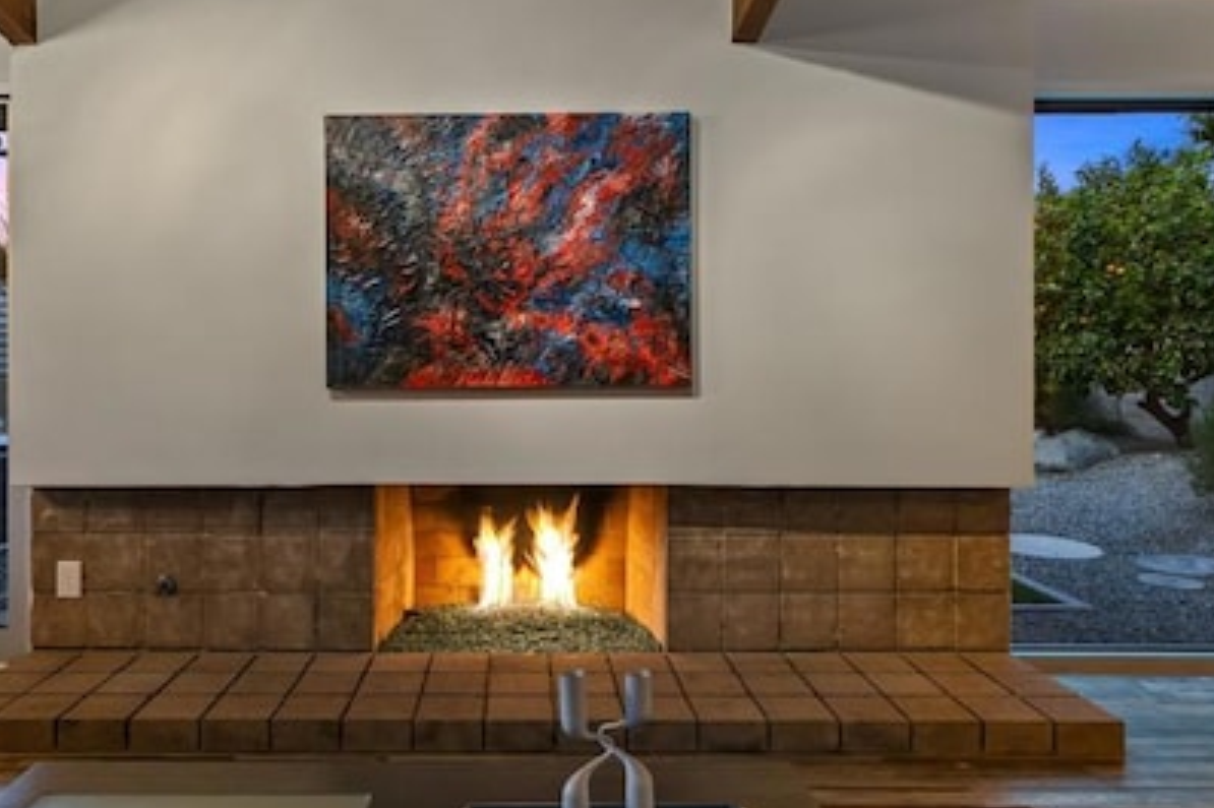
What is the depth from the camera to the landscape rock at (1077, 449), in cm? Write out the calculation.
Edge pixels: (1034, 459), (1118, 447)
Actual size across the view ~ 30.6 cm
Size in the image = sqrt((1118 - 1034)**2 + (459 - 447)**2) = 85 px
Focal length ~ 1230 px
Distance from the camera = focal length * actual size / size in the image = 1230 * 30.6 / 85 = 442.8 cm
